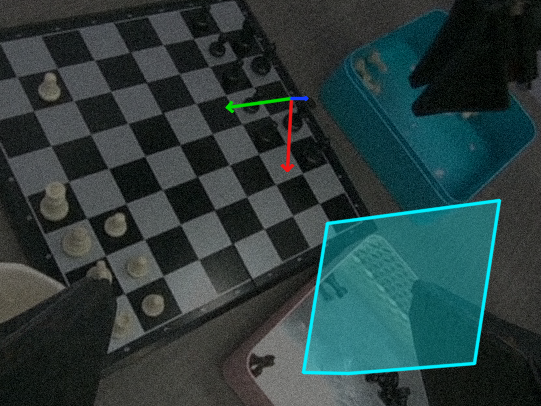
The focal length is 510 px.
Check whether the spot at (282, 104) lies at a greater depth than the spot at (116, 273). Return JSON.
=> {"result": true}
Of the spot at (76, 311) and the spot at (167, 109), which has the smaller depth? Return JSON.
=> {"result": "spot at (76, 311)"}
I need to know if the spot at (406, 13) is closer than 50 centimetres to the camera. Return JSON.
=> {"result": false}
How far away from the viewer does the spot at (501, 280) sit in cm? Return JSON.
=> {"result_cm": 54.5}
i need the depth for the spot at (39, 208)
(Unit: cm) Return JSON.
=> {"result_cm": 36.8}
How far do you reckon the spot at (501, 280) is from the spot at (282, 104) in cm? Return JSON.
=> {"result_cm": 30.1}
